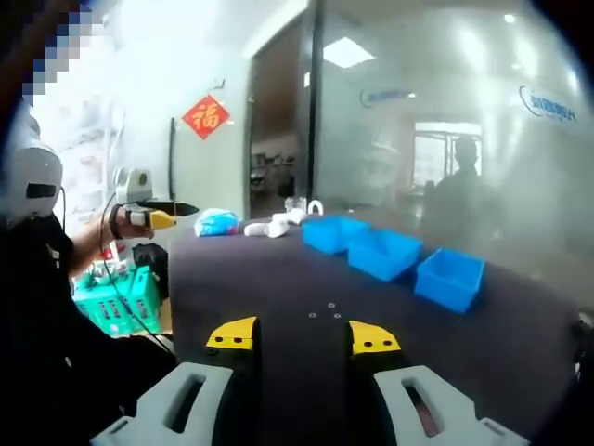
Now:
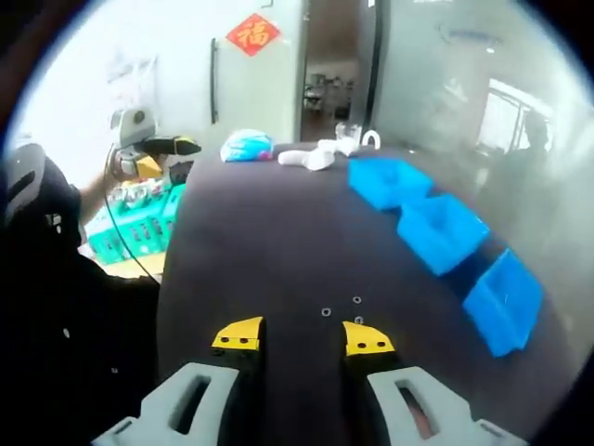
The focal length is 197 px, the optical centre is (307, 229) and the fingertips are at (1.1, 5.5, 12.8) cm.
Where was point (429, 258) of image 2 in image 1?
[377, 272]
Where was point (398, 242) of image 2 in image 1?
[352, 270]
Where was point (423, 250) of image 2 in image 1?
[371, 268]
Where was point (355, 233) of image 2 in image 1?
[317, 270]
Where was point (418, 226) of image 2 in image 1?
[363, 253]
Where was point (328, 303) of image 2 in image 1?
[313, 310]
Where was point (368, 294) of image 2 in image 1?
[339, 301]
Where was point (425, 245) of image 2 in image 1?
[372, 264]
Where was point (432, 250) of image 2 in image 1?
[379, 265]
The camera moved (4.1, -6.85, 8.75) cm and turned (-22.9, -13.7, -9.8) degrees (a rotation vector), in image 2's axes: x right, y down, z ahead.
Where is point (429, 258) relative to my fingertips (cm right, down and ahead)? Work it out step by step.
Match in image 1: (377, 272)
Lens distortion: noticeable, but triangulation still works here
Corrected for the turn = (377, 272) rotated by (22.9, 13.7, 9.8) degrees = (432, 209)
Shift in y = 209 − 258 = -49 px
Pixels from centre = 209 − 229 = -20 px
Depth = (focal length × move down − pixels from centre × move ahead) / shift = (197 × (-6.85) − (-20) × 8.75) / (-49) = (-1349.45 − (-175)) / (-49) = -1174.45 / (-49) = 24.0 cm
Right of the camera ≈ 17.3 cm
Down from the camera ≈ 4.2 cm
Offset = (right, down, depth) − fingertips = (17.3, 4.2, 24.0) − (1.1, 5.5, 12.8) = (16.2, -1.3, 11.2) cm
Is that point where the fingertips would close? no
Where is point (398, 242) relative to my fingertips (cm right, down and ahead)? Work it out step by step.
Match in image 1: (352, 270)
Lens distortion: small
Corrected for the turn = (352, 270) rotated by (22.9, 13.7, 9.8) degrees = (404, 202)
Shift in y = 202 − 242 = -40 px
Pixels from centre = 202 − 229 = -27 px
Depth = (focal length × move down − pixels from centre × move ahead) / shift = (197 × (-6.85) − (-27) × 8.75) / (-40) = (-1349.45 − (-236.25)) / (-40) = -1113.2 / (-40) = 27.8 cm
Right of the camera ≈ 13.9 cm
Down from the camera ≈ 2.1 cm
Offset = (right, down, depth) − fingertips = (13.9, 2.1, 27.8) − (1.1, 5.5, 12.8) = (12.8, -3.4, 15.0) cm
Is that point where the fingertips would close? no
